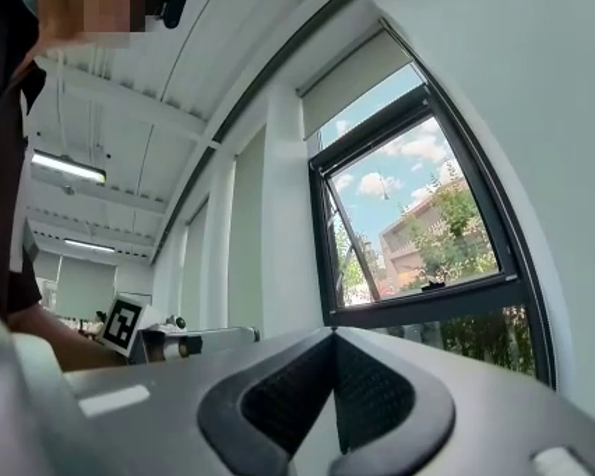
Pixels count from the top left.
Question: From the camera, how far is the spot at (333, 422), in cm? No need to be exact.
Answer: It's 68 cm away.

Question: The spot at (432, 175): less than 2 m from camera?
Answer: yes

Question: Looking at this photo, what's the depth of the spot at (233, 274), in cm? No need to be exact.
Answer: Approximately 142 cm.

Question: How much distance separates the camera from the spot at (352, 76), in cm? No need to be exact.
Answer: Approximately 95 cm.

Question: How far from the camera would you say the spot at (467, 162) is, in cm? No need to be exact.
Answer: That's 52 cm.

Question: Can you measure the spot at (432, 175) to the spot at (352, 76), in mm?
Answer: Best guess: 722 mm.

